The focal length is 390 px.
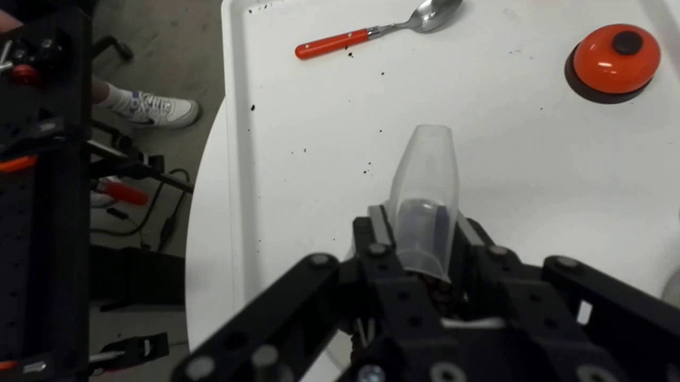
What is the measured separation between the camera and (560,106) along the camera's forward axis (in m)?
0.373

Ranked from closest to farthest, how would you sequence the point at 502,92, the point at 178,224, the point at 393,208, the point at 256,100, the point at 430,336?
the point at 430,336 < the point at 393,208 < the point at 502,92 < the point at 256,100 < the point at 178,224

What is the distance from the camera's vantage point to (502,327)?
9.8 cm

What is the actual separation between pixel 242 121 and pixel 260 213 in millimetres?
108

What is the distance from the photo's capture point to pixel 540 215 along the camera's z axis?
1.139 ft

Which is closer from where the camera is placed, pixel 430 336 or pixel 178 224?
pixel 430 336

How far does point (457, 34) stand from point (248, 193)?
281 millimetres

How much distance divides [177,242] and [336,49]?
1.064m

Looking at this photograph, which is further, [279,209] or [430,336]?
[279,209]

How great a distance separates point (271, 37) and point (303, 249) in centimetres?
26.3

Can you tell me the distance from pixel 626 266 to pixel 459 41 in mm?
266

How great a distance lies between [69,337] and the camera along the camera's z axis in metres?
0.339

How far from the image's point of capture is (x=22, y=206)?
0.378m

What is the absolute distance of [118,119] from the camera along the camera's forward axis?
4.580ft

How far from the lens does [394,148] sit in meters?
0.398

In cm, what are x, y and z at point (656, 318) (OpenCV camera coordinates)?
(7.9, 3.2, 9.8)

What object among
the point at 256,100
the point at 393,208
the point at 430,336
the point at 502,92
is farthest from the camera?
the point at 256,100

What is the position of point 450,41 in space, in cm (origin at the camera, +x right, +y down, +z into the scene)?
(11.9, -16.2, 41.9)

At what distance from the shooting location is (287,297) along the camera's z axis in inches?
4.04

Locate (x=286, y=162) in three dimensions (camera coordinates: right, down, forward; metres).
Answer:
(-0.058, -0.032, 0.423)

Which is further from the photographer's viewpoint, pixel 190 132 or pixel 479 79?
pixel 190 132

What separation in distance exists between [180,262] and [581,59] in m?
0.576

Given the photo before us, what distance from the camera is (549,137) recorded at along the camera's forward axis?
0.366m
